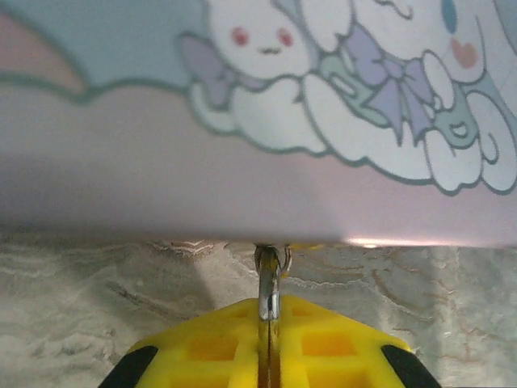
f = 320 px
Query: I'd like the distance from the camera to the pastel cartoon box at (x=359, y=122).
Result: 4.3 cm.
